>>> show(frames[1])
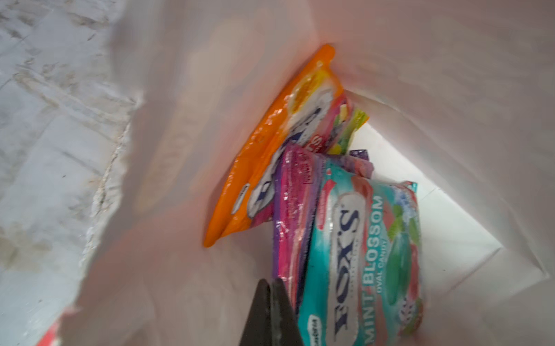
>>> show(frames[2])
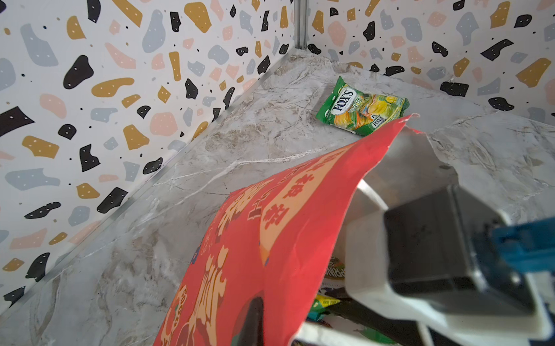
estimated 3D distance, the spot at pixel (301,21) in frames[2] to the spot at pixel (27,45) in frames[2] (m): 0.619
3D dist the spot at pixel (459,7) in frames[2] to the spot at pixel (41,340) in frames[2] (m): 0.940
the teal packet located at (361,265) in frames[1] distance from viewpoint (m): 0.164
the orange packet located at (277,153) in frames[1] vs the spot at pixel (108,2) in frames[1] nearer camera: orange packet located at (277,153) in frames[1]
